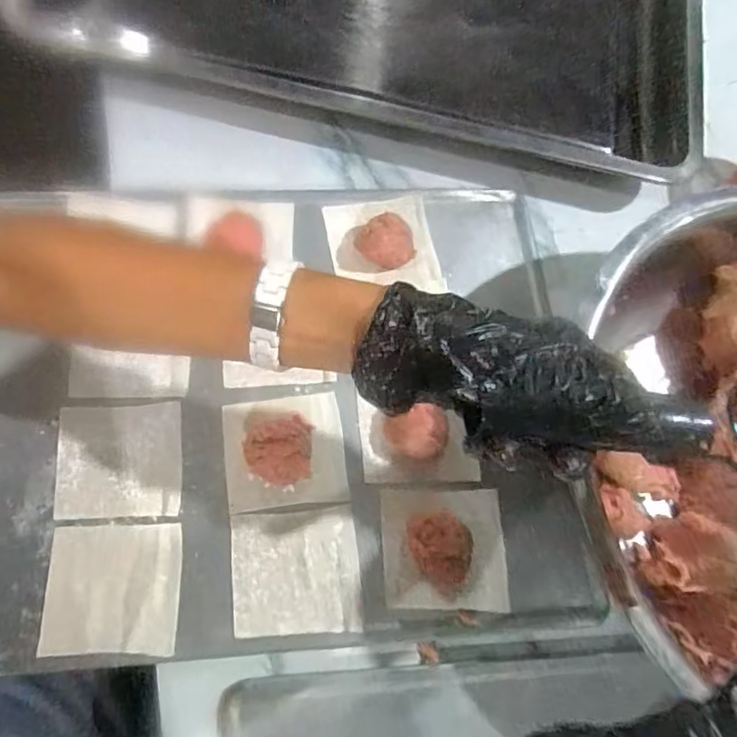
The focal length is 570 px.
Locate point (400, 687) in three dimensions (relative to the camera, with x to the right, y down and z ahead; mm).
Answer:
(17, 202, 403)

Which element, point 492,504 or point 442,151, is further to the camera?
point 442,151

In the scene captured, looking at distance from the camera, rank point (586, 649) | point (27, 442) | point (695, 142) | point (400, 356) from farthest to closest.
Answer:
point (695, 142)
point (586, 649)
point (27, 442)
point (400, 356)

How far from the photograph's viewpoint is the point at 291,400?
42.4 cm

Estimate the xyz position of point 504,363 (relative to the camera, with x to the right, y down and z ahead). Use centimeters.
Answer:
(5.5, -0.3, 24.9)

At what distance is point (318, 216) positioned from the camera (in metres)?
0.466

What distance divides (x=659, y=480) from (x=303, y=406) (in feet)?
0.838

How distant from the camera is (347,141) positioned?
483mm

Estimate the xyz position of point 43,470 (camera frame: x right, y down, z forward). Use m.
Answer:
(-0.224, 0.070, 0.380)

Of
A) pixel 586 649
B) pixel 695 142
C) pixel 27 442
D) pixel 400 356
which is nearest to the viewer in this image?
pixel 400 356

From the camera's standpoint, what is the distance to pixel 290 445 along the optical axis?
15.28 inches

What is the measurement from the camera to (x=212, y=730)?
1.235 feet

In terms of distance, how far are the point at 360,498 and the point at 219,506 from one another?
0.099 metres

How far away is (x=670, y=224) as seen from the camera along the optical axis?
39.5 cm

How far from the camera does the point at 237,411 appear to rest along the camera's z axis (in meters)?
0.415

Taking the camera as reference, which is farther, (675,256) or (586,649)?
(675,256)

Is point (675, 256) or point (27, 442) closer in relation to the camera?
point (27, 442)

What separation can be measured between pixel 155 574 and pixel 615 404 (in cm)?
29.8

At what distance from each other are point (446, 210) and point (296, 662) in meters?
0.358

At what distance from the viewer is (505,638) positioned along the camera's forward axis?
423 millimetres

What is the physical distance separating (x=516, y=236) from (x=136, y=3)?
414 mm

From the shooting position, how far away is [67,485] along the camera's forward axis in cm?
38.0

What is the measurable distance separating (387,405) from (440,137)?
1.062 ft
